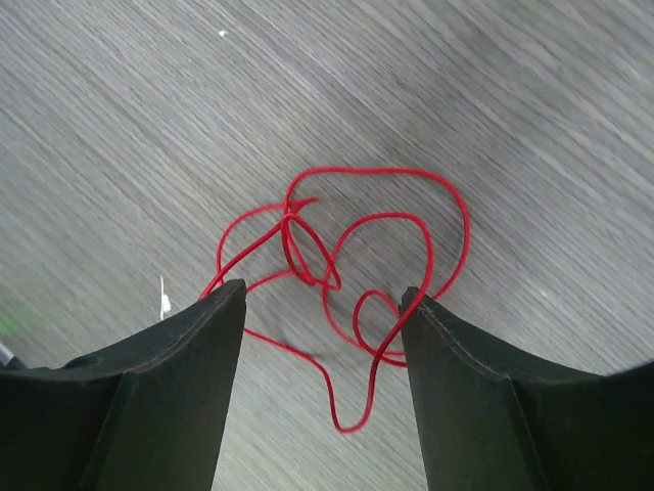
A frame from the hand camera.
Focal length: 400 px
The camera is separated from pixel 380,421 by 0.18m.
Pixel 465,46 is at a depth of 0.14m.
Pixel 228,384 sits 0.13m from the camera.
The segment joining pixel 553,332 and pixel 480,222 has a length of 0.05m.
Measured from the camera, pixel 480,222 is 0.15m away.
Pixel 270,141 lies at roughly 0.17m from the camera.
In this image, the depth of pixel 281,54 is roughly 0.16m.
